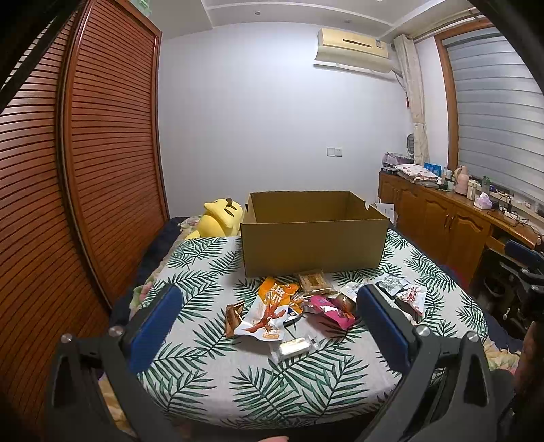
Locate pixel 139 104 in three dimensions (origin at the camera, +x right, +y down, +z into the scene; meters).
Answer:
(-0.697, -0.650, 0.814)

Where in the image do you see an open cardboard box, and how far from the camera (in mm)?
(315, 245), 401 mm

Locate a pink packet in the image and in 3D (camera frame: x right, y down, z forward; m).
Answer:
[332, 311], at (0.094, 0.129, 0.287)

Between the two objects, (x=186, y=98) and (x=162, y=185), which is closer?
(x=162, y=185)

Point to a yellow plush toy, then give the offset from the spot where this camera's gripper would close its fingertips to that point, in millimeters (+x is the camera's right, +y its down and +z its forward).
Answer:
(221, 218), offset (-251, -76, 934)

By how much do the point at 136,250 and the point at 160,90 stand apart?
6.258 feet

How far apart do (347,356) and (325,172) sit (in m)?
2.156

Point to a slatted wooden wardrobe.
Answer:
(85,153)

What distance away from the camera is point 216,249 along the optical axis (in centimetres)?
54.8

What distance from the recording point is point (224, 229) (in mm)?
1066

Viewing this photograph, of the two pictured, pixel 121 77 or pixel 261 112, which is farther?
pixel 261 112

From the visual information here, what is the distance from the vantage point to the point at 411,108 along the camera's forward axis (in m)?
1.594

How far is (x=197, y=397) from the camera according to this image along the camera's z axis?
18.0 centimetres

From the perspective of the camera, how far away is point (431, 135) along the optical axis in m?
1.550

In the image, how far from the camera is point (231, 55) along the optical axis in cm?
163.2

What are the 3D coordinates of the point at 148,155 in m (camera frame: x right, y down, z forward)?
(-0.692, -0.400, 0.992)

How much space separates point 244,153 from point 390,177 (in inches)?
63.01

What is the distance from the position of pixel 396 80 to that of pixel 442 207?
1.739 metres

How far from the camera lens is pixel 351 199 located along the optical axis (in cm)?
58.0

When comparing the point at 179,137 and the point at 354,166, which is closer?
the point at 179,137

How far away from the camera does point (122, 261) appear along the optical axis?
0.739 metres
